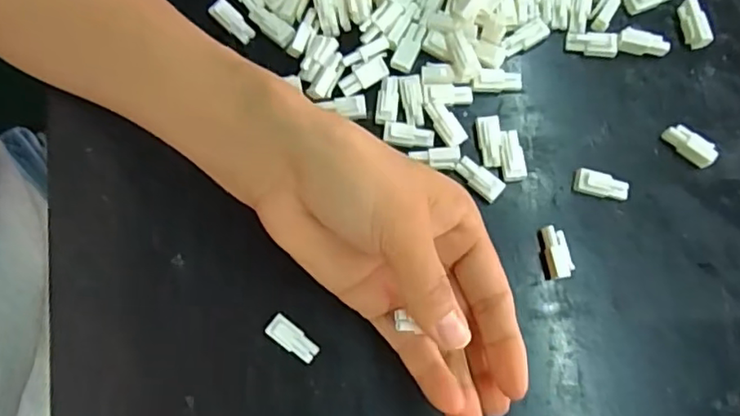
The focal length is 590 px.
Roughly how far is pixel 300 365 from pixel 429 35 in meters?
0.174

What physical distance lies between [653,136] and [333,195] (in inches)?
7.06

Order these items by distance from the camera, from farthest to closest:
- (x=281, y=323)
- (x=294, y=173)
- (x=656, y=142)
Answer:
(x=656, y=142)
(x=281, y=323)
(x=294, y=173)

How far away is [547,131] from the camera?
30.1 centimetres

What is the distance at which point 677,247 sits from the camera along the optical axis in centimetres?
28.9

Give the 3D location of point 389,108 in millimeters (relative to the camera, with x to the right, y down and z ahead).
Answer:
(9, -49, 293)

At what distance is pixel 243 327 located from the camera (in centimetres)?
28.0

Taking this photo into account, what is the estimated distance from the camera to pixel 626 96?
0.306 metres

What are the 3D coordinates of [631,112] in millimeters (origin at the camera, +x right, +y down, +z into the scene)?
(134, -49, 304)

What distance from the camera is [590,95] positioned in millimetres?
304

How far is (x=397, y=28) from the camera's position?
0.979ft

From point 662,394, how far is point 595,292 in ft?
0.179

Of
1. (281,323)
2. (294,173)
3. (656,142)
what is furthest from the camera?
(656,142)

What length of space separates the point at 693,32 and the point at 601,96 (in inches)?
2.30

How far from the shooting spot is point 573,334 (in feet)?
0.918

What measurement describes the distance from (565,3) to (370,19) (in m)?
0.103

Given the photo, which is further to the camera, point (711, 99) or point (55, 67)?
point (711, 99)

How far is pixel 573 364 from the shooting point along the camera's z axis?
27.7cm

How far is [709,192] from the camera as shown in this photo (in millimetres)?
294

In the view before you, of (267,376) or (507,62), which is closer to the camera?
(267,376)

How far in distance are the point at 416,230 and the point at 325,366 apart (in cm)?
9.5

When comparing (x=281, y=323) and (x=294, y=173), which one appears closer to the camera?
(x=294, y=173)

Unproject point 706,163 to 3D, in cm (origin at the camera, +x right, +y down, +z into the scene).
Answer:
(16.5, -2.2, 29.0)
